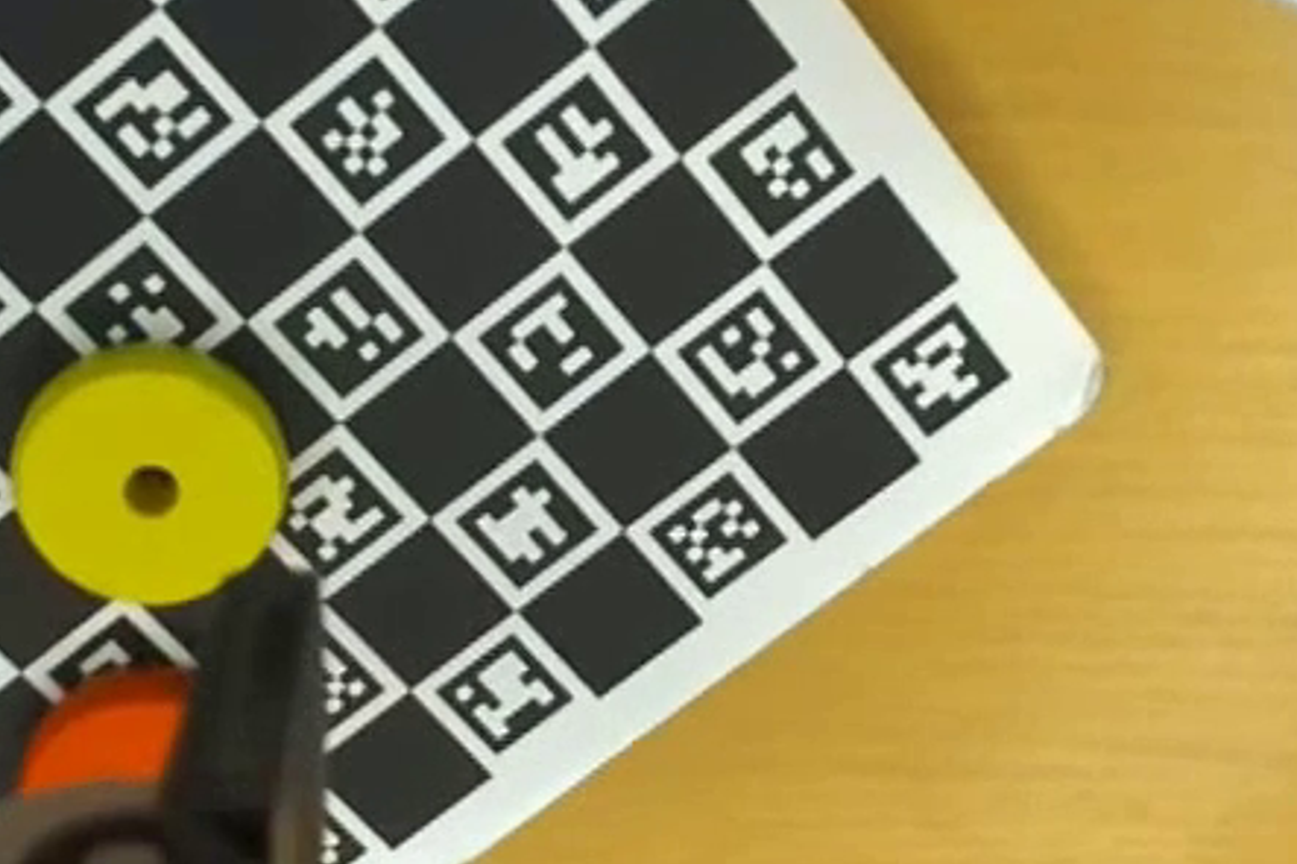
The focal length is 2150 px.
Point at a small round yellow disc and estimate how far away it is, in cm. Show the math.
Location: (147, 455)
Endpoints: (13, 475), (285, 475)
Size in pixels = 285 - 13 = 272 px
Physical size ≈ 3.6 cm
Distance from the camera = focal length * physical size / size in pixels = 2150 * 3.6 / 272 = 28.5 cm
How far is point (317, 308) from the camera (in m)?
0.293
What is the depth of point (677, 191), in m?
0.292
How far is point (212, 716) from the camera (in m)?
0.133
